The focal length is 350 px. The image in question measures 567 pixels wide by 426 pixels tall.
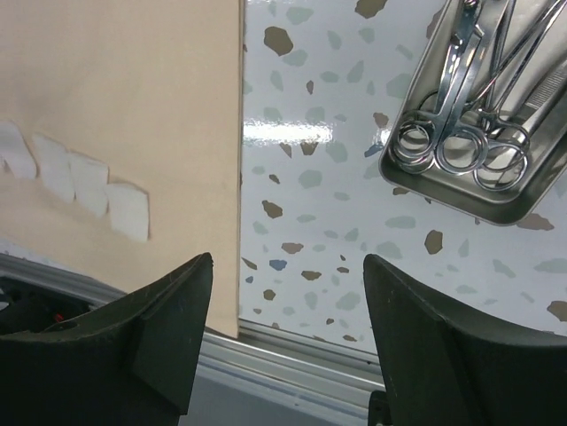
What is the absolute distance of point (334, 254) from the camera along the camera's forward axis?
0.291 m

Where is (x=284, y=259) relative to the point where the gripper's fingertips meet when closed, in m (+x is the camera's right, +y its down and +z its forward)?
(-0.004, 0.019, 0.166)

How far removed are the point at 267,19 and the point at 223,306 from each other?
28.0cm

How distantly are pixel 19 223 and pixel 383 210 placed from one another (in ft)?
1.570

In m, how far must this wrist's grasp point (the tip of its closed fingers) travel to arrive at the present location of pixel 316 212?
0.133

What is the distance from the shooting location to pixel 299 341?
36.7 centimetres

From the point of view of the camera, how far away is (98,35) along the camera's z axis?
274 mm

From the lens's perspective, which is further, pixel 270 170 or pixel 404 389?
pixel 270 170

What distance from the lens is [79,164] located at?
1.166ft

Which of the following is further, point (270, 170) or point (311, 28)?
point (270, 170)

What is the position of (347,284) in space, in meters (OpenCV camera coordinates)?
(0.049, 0.057, 0.301)

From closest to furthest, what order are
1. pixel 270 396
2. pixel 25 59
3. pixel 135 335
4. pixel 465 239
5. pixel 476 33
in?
pixel 135 335, pixel 476 33, pixel 465 239, pixel 25 59, pixel 270 396

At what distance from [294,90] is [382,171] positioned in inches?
3.27

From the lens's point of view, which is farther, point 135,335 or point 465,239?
point 465,239

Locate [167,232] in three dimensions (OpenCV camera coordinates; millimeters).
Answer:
(-125, 15, 356)

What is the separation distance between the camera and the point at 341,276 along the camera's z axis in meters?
0.299

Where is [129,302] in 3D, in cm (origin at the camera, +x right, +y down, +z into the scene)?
(-4.3, 2.2, 9.2)

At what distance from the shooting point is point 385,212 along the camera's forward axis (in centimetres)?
25.5

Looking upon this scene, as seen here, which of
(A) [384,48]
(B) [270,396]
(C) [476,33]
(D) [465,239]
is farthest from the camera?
(B) [270,396]

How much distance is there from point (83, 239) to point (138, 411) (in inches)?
15.95

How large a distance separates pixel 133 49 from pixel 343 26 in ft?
0.544

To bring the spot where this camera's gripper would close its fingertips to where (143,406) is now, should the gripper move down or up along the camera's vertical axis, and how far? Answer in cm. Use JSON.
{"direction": "down", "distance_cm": 2.6}

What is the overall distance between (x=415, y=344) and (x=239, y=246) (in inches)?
9.98

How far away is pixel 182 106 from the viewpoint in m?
0.276

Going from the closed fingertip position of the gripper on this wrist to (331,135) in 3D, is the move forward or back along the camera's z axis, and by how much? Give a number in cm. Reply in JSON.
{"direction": "forward", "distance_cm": 9.3}

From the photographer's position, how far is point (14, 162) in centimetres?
39.5

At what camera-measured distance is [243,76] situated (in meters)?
0.246
